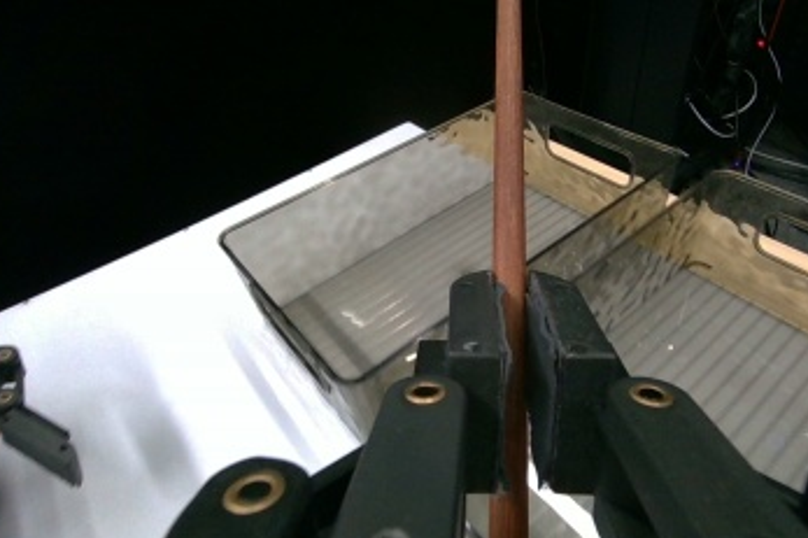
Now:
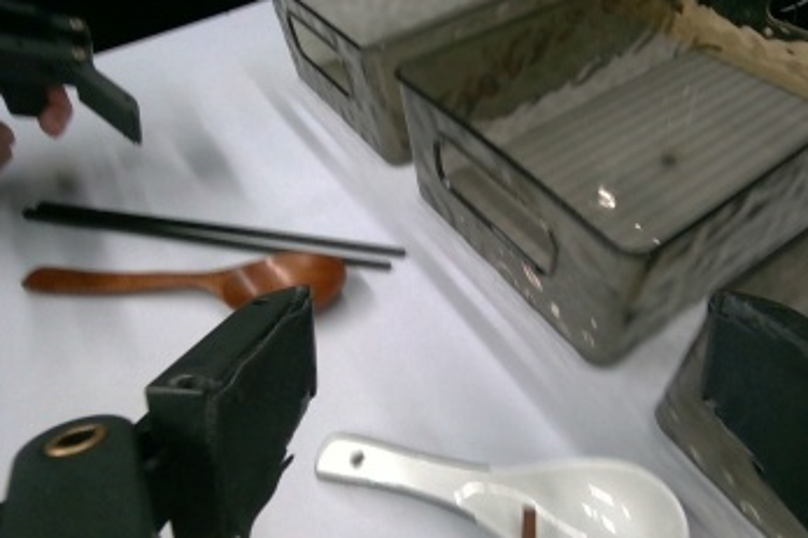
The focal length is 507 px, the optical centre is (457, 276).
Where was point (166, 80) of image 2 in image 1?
[118, 322]
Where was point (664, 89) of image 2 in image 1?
[664, 324]
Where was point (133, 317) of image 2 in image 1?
out of view
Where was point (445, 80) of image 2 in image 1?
hidden
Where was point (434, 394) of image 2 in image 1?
out of view
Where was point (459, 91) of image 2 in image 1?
hidden
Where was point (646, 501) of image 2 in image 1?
out of view
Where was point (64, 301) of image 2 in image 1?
out of view
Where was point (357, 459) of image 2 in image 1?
out of view
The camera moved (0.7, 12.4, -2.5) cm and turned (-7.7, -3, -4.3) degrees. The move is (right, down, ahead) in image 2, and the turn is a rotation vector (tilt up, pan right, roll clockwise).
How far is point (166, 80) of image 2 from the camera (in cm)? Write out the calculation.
Same point in image 1: (118, 322)
Lens distortion: small
With the camera's turn undone = (118, 322) rotated by (7.7, 3, 4.3) degrees = (155, 230)
Disparity in y = 230 - 80 = 150 px
Pixels from centre = 230 - 276 = -46 px
Depth = (focal length * move down - pixels from centre * move ahead) / disparity = (507 * 12.4 - (-46) * (-2.5)) / 150 = (6286.8 - 115) / 150 = 6171.8 / 150 = 41.1 cm
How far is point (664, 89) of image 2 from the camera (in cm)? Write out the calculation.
Same point in image 1: (664, 324)
Lens distortion: small
With the camera's turn undone = (664, 324) rotated by (7.7, 3, 4.3) degrees = (693, 273)
Disparity in y = 273 - 89 = 184 px
Pixels from centre = 273 - 276 = -3 px
Depth = (focal length * move down - pixels from centre * move ahead) / disparity = (507 * 12.4 - (-3) * (-2.5)) / 184 = (6286.8 - 7.5) / 184 = 6279.3 / 184 = 34.1 cm
